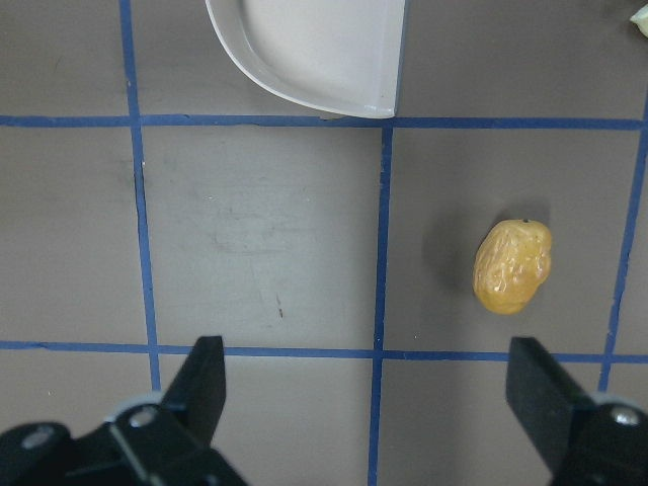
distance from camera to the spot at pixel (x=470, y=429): 49.1 cm.
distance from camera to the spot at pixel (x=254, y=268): 46.6 cm.
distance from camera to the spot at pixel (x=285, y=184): 45.5 cm.
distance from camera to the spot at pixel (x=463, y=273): 46.9 cm.
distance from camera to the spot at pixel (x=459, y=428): 49.1 cm.
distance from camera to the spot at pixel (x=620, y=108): 44.5 cm.
